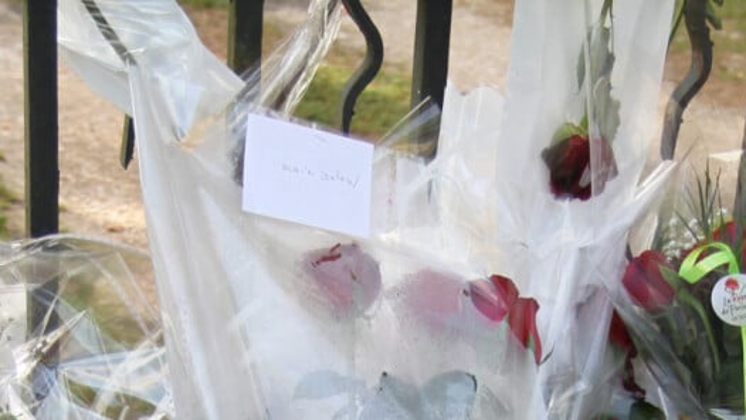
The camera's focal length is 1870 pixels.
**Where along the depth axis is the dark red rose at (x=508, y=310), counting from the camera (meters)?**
1.54

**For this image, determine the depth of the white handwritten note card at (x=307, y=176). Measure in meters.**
1.49

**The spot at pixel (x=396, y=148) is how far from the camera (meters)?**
1.58

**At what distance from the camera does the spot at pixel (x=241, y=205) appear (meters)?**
1.46

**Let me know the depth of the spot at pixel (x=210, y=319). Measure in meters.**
1.46

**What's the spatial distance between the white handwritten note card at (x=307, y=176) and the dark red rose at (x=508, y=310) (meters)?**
0.20

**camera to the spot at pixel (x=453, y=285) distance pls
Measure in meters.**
1.55

